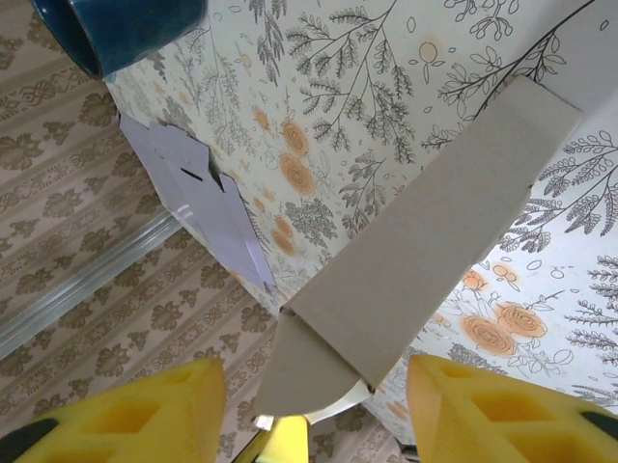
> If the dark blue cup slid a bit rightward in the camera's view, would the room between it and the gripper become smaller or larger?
smaller
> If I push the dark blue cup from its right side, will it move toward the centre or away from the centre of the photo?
away from the centre
